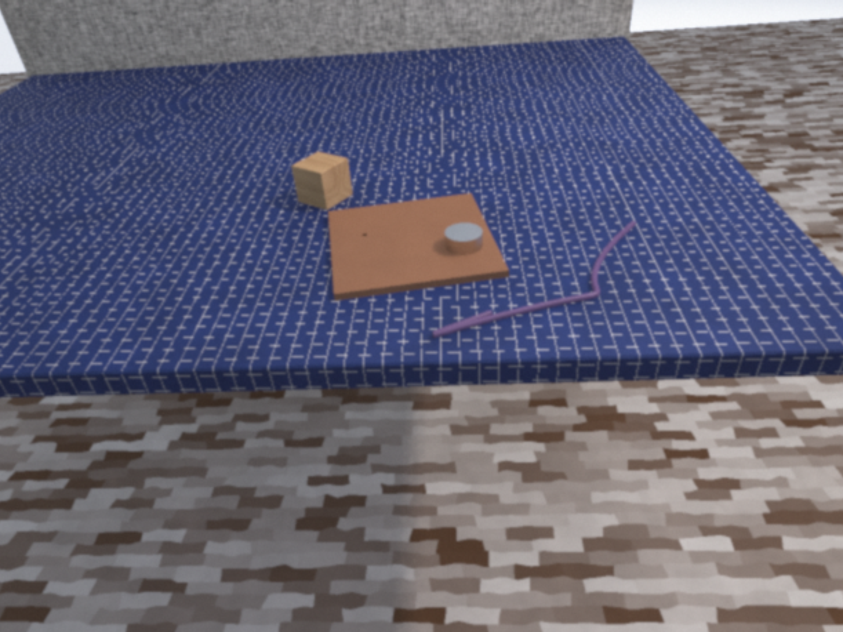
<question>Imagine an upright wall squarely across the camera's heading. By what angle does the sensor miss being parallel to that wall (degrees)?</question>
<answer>approximately 36 deg</answer>
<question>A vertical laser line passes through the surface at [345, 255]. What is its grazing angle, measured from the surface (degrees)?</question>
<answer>approximately 90 deg</answer>
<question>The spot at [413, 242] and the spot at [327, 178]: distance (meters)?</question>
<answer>approximately 0.162 m</answer>
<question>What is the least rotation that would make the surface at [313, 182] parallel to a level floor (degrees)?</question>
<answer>approximately 90 deg</answer>
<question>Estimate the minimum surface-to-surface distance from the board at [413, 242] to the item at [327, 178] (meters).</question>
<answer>approximately 0.020 m</answer>
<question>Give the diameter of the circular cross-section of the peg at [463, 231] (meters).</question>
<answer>approximately 0.042 m</answer>
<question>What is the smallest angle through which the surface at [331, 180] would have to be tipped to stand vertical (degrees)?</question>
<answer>approximately 0 deg</answer>
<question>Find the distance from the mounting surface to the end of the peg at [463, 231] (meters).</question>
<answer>approximately 0.017 m</answer>
